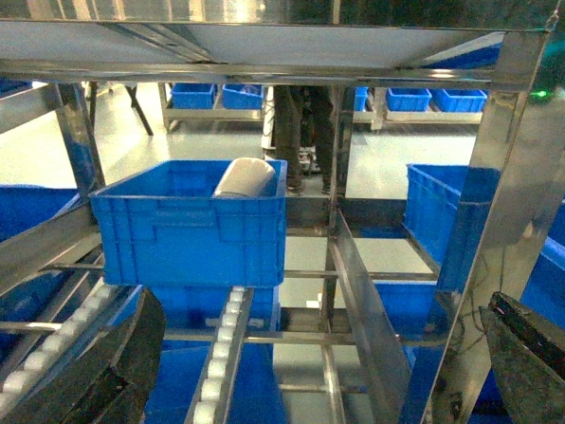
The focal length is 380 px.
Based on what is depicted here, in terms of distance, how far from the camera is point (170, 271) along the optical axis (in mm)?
657

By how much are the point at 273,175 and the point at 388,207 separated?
334mm

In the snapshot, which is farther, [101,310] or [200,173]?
[200,173]

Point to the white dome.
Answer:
[246,177]

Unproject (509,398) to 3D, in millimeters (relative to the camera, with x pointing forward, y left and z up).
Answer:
(88, -54, -45)

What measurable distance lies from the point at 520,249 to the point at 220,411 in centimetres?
35.2

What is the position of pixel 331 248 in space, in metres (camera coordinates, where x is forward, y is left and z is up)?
(0.966, -0.125, -0.092)

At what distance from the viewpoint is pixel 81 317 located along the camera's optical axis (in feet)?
1.93

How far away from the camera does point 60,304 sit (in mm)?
957

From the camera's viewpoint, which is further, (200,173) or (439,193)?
(200,173)

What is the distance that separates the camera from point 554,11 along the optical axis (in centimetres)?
16.4

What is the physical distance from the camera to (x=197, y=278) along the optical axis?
0.66 metres

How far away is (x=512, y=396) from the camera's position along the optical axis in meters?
0.09

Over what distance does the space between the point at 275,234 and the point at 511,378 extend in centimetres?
55.0

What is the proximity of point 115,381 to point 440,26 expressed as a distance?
7.31 inches

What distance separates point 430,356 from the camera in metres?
0.28

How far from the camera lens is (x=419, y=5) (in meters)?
0.17

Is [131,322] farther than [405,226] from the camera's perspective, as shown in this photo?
No
